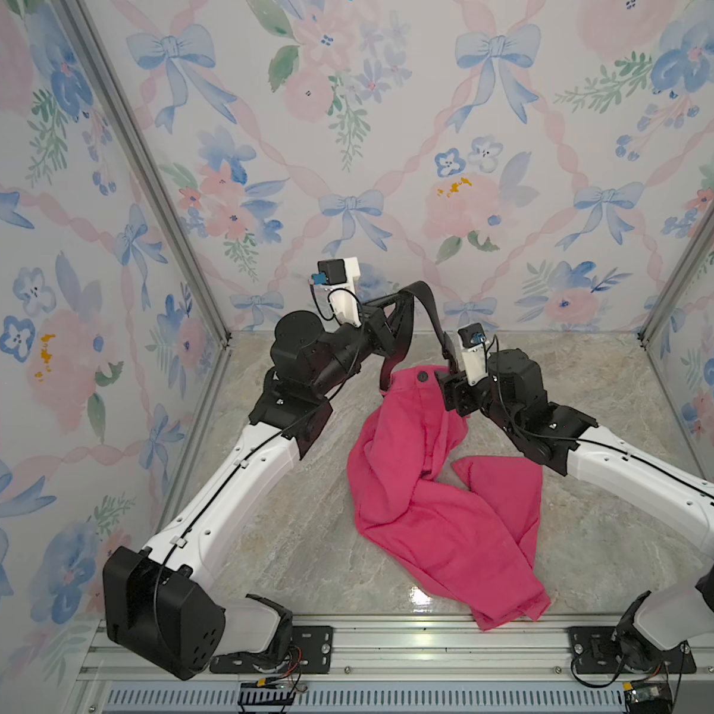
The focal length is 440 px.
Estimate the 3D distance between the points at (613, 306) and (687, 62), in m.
0.56
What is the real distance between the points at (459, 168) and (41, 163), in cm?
70.7
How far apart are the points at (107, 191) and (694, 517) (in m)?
1.03
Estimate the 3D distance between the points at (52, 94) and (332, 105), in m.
0.43
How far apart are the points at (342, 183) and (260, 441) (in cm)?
65.3
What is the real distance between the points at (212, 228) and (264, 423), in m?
0.69
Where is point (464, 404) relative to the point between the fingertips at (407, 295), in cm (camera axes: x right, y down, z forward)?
9.2, 16.7, 5.0
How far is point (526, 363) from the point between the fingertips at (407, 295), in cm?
20.7
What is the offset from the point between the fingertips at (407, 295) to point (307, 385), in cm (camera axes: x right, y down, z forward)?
-12.0, 13.4, -12.7
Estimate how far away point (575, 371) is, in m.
1.16
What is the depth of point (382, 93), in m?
0.82
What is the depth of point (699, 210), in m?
0.99
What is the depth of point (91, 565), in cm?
76.2
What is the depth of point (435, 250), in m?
1.07
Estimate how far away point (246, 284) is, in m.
1.15
